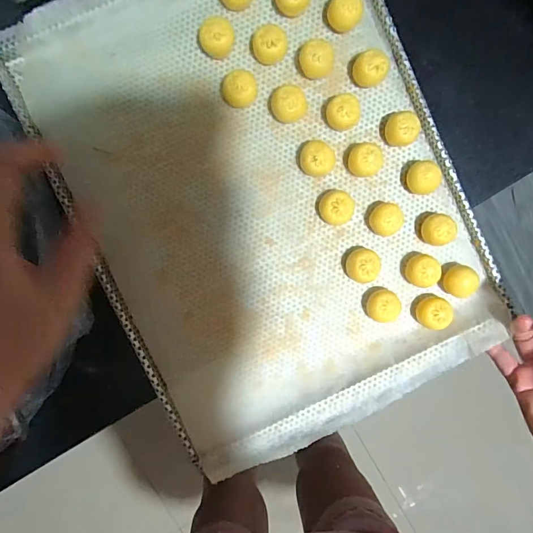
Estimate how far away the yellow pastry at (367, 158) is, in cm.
32.3
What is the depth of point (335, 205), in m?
0.312
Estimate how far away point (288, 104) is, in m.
0.305
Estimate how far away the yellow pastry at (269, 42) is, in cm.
31.5
